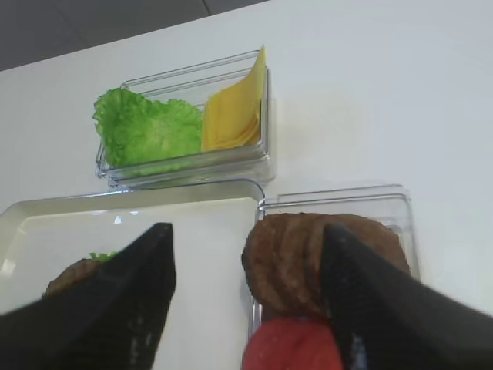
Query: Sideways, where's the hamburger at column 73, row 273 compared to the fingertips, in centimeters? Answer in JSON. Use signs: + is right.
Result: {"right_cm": -17.6}
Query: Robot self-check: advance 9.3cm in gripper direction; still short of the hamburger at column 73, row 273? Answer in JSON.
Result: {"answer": true}
